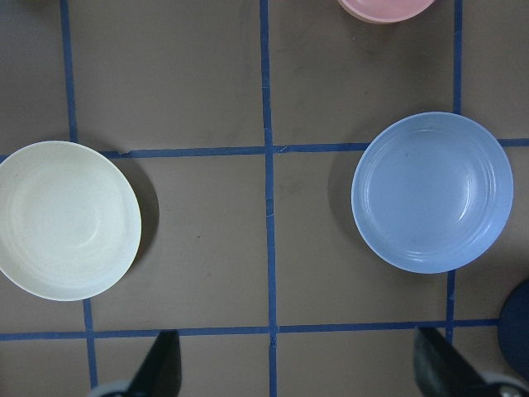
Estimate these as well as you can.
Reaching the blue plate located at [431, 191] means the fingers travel 198 mm right, 30 mm up and 339 mm forward.
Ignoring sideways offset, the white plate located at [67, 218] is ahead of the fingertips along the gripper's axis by 336 mm.
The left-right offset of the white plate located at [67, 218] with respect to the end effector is 269 mm left.
